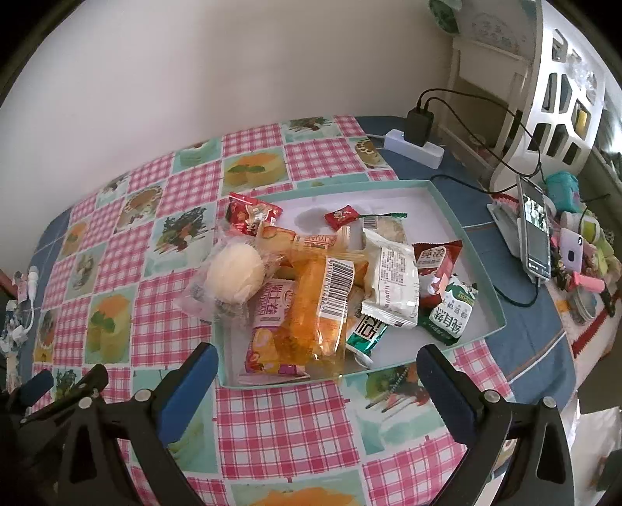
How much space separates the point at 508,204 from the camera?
0.329 metres

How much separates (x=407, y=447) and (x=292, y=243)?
0.718ft

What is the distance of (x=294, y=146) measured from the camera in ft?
1.354

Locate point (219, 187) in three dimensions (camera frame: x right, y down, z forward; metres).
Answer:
(-0.161, -0.146, 0.364)

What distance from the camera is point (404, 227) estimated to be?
29.7 centimetres

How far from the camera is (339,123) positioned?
1.461 feet

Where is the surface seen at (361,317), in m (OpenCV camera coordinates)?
(0.041, 0.038, 0.206)

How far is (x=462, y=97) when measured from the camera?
0.407 meters

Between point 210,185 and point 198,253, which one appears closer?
point 198,253

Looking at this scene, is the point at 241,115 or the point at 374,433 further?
the point at 241,115

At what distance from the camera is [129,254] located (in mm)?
305

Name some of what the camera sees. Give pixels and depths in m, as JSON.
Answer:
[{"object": "tray", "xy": [427, 217], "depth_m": 0.305}]

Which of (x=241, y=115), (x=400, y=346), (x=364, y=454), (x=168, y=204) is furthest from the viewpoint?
(x=241, y=115)

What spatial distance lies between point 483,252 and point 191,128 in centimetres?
63.0

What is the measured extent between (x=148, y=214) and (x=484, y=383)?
553 mm

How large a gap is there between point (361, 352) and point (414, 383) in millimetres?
68

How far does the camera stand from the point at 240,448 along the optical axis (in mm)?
165

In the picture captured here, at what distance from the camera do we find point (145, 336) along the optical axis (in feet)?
0.768
